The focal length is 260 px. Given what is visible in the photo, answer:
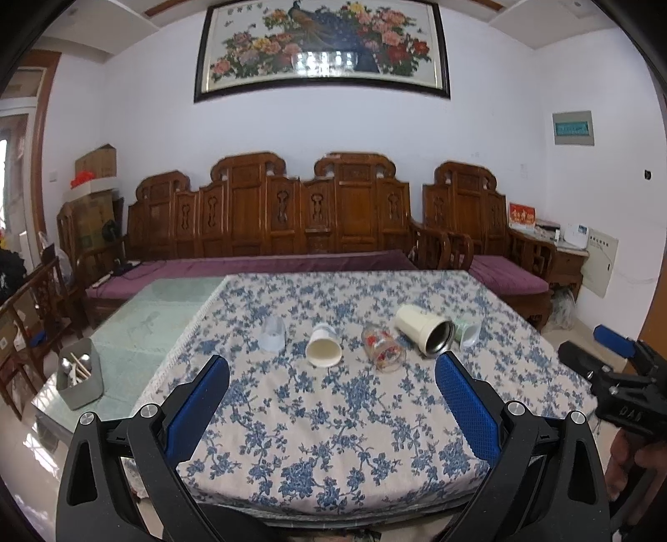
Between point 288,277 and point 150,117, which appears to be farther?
point 150,117

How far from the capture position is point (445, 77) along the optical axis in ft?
4.13

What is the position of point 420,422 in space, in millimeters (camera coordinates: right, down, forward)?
(145, 231, 363)

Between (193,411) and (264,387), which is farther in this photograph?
(264,387)

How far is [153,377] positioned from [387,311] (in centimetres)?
62.7

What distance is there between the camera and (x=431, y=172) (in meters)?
1.55

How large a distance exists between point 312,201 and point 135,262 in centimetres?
141.3

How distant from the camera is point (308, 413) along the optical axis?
15.46 inches

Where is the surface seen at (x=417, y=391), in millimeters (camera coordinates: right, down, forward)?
(158, 202, 431)

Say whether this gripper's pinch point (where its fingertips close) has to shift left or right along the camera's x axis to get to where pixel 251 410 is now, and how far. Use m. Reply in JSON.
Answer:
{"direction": "left", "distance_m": 0.142}

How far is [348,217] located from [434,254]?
0.64 meters

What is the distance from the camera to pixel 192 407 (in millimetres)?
74

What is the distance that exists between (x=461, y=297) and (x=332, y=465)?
2.259 ft

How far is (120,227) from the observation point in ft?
5.06

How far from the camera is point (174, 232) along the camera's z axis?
1.57 m

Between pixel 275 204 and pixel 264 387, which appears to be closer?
pixel 264 387

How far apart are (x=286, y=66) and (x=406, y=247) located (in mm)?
1498

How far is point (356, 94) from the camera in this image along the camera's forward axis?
1356mm

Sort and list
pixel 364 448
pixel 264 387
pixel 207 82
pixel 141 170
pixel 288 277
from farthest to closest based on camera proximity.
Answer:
pixel 141 170 > pixel 207 82 > pixel 288 277 > pixel 264 387 > pixel 364 448

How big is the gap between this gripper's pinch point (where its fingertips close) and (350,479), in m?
0.28

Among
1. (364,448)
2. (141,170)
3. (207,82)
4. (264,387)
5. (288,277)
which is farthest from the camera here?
(141,170)

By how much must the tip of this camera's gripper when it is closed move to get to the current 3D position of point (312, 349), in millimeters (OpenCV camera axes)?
(-41, 95, 363)

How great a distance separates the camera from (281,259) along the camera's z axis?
4.990 ft

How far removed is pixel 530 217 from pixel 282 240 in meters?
1.90

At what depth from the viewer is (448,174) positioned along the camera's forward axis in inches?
60.34

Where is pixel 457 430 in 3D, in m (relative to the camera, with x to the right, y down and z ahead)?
(0.205, 0.243, 0.337)

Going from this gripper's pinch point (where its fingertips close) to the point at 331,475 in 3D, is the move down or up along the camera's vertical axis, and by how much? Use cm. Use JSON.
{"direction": "down", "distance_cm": 23.3}
